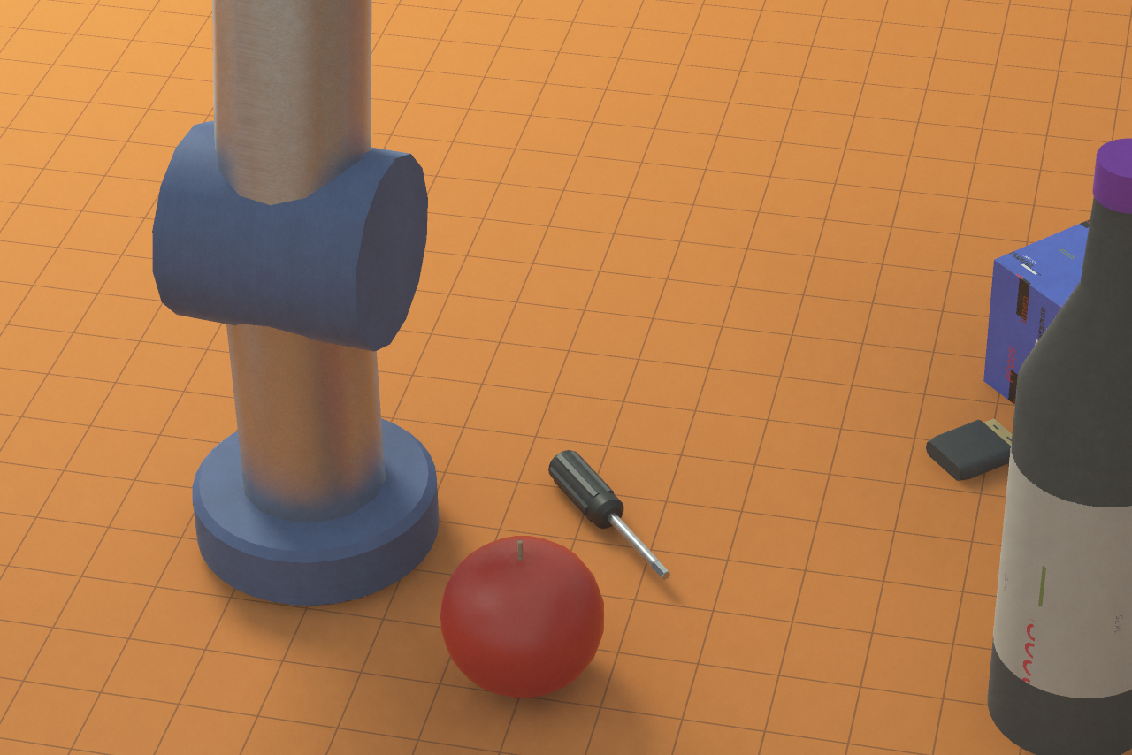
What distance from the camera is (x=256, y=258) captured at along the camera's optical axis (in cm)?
131.5

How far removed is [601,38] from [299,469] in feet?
1.796

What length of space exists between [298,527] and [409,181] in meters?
0.185

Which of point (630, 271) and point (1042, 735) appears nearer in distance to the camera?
point (1042, 735)

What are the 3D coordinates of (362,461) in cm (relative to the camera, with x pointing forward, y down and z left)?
(140.9, 4.0, 9.9)

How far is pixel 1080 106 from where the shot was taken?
1.778 metres

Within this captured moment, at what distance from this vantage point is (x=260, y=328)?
1.351 meters

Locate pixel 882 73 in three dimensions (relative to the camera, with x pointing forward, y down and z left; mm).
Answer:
(1813, -189, -197)

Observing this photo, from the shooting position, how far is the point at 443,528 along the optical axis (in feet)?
4.808

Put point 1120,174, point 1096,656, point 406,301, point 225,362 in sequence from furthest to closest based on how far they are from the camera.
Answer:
1. point 225,362
2. point 406,301
3. point 1096,656
4. point 1120,174

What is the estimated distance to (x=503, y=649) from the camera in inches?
52.06

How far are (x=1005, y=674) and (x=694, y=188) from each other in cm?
47.8

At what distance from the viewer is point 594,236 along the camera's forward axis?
1.674m

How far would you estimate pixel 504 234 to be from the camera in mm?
1677

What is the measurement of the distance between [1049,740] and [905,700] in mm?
74

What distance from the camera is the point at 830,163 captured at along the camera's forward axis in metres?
1.731

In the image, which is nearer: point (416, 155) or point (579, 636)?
point (579, 636)
